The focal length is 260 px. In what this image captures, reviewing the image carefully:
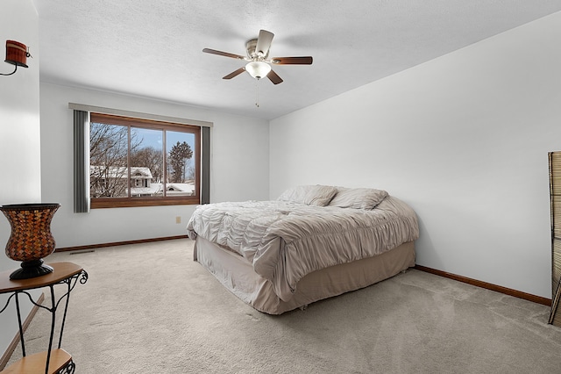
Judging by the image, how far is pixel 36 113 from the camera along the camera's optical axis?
2.18m

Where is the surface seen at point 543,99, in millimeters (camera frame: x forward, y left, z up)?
(2314, -2297, 763)

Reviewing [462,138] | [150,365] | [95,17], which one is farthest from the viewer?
[462,138]

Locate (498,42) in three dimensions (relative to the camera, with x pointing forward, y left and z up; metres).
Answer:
(2.57, -2.11, 1.40)

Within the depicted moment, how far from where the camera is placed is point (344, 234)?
2.37 metres

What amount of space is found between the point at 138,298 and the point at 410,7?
11.3 ft

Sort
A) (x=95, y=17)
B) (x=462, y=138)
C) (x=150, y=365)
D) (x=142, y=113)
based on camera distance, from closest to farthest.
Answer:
(x=150, y=365), (x=95, y=17), (x=462, y=138), (x=142, y=113)

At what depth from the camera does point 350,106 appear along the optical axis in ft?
13.4

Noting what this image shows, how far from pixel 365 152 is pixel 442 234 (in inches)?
57.9

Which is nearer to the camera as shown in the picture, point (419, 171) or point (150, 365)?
point (150, 365)

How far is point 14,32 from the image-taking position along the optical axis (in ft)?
5.53

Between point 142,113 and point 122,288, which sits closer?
point 122,288

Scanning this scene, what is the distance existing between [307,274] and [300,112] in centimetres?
369

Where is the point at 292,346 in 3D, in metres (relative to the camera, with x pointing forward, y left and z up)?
(1.70, -0.08, -1.02)

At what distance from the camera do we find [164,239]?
4781 millimetres

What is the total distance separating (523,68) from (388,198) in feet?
5.75

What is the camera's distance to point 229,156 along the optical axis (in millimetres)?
5480

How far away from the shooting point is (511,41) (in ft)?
8.15

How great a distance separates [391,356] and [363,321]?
1.27 feet

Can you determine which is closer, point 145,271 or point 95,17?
point 95,17

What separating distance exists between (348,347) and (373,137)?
2.82 meters

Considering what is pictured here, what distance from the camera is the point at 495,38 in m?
2.58

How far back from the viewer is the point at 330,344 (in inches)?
67.5
